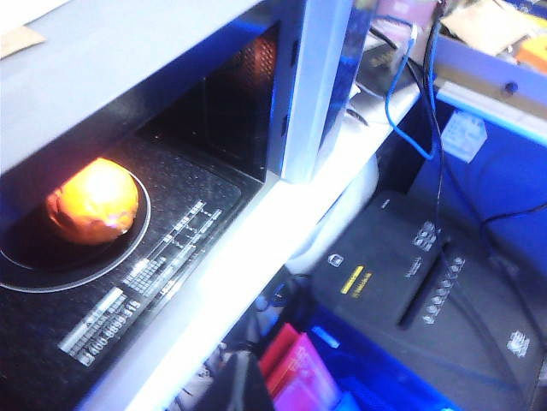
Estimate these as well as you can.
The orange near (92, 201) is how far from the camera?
12.3 inches.
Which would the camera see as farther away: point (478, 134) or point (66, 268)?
Point (478, 134).
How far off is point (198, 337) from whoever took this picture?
14.0 inches.
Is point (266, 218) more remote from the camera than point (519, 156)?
No.
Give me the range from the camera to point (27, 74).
6.6 inches.
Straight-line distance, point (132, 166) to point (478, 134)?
22.8 inches.
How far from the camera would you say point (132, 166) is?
16.9 inches.
